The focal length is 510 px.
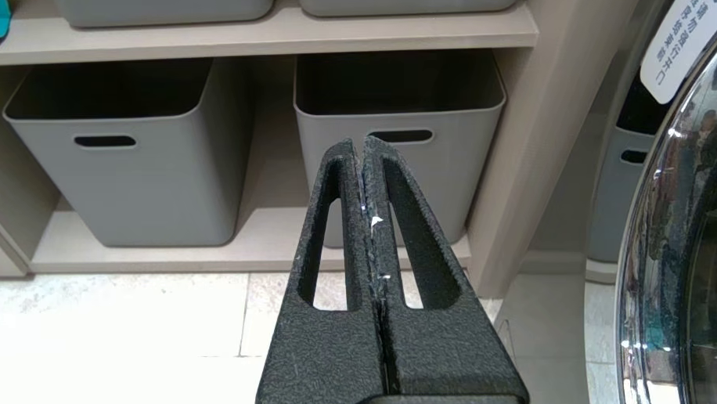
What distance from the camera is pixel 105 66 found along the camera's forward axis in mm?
804

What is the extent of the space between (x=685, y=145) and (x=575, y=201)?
0.577 ft

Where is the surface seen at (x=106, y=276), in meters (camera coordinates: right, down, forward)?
(-0.429, 0.127, 0.840)

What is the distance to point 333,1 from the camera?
512 mm

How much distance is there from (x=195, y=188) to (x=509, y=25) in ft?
1.500

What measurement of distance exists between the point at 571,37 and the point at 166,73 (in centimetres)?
65.6

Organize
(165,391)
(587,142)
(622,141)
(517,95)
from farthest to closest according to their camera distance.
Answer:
(165,391), (517,95), (587,142), (622,141)

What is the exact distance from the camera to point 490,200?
717 mm

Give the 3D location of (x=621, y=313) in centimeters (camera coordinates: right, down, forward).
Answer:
(18.0, 7.6, 36.7)

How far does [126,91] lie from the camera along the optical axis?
0.858 metres

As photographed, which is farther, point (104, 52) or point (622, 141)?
point (104, 52)

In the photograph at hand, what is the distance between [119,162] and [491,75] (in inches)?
19.74

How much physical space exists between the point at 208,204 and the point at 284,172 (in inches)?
8.86

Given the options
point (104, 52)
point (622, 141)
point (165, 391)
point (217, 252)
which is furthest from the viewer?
point (217, 252)

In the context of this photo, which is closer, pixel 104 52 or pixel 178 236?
pixel 104 52

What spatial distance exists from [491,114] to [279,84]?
22.36 inches

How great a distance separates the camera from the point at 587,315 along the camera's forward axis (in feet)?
1.412

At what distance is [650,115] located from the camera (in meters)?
0.354

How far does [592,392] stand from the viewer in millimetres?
415

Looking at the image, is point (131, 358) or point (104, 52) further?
point (131, 358)

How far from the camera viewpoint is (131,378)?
735 mm

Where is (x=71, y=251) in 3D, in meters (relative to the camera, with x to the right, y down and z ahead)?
(-0.484, 0.084, 0.826)

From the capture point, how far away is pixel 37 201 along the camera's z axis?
2.680 feet
